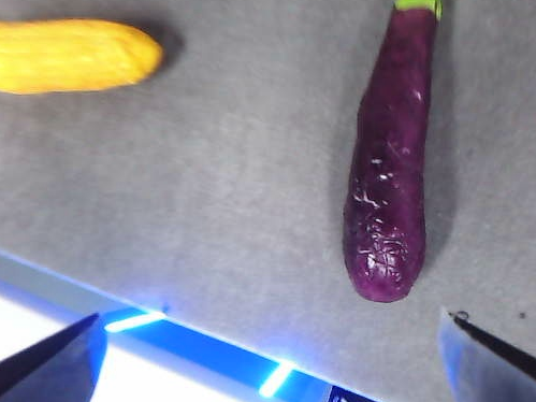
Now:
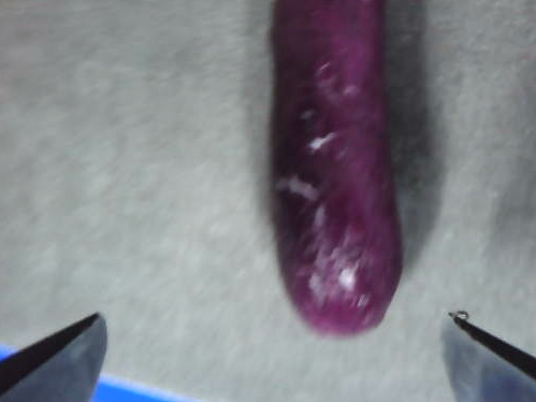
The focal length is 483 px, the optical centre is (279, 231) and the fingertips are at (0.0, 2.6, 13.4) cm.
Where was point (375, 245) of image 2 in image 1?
[410, 241]
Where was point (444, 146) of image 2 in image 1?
[457, 193]
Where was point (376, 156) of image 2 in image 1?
[416, 190]
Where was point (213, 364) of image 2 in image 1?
[281, 325]
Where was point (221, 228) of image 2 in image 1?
[303, 229]
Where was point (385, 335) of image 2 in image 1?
[406, 313]
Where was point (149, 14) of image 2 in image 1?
[278, 90]
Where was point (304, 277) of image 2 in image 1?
[364, 256]
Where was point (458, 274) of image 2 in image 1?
[459, 276]
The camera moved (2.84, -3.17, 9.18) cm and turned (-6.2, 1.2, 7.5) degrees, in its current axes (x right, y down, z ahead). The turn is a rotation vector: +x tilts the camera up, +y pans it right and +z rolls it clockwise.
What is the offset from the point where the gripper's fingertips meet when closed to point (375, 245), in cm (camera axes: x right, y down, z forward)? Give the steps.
Match in image 1: (410, 241)
Lens distortion: small
Corrected for the turn = (410, 241) rotated by (6.2, -1.2, -7.5) degrees = (397, 172)
Shift in y = 172 - 245 = -73 px
Pixels from centre = 172 - 231 = -59 px
Depth = (focal length · move down - pixels from centre · move ahead) / shift = (483 · (-3.17) - (-59) · 9.18) / (-73) = (-1531.11 - (-541.62)) / (-73) = -989.49 / (-73) = 13.6 cm
Right of the camera = (x - centre x) · depth / focal length = (375 - 279) · 13.6 / 483 = 2.7 cm
Down from the camera = (y - centre y) · depth / focal length = (245 - 231) · 13.6 / 483 = 0.4 cm
From the fingertips = (right, down, depth) - fingertips = (2.7, 0.4, 13.6) - (0.0, 2.6, 13.4) = (2.7, -2.2, 0.2) cm
Is that point where the fingertips would close? no
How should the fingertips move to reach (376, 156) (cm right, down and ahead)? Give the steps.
Match in image 1: (416, 190)
Lens distortion: small
Corrected for the turn = (416, 190) rotated by (6.2, -1.2, -7.5) degrees = (397, 120)
Shift in y = 120 - 156 = -36 px
Pixels from centre = 120 - 231 = -111 px
Depth = (focal length · move down - pixels from centre · move ahead) / shift = (483 · (-3.17) - (-111) · 9.18) / (-36) = (-1531.11 - (-1018.98)) / (-36) = -512.13 / (-36) = 14.2 cm
Right of the camera = (x - centre x) · depth / focal length = (376 - 279) · 14.2 / 483 = 2.9 cm
Down from the camera = (y - centre y) · depth / focal length = (156 - 231) · 14.2 / 483 = -2.2 cm
From the fingertips = (right, down, depth) - fingertips = (2.9, -2.2, 14.2) - (0.0, 2.6, 13.4) = (2.9, -4.8, 0.8) cm
Is that point where the fingertips would close? no
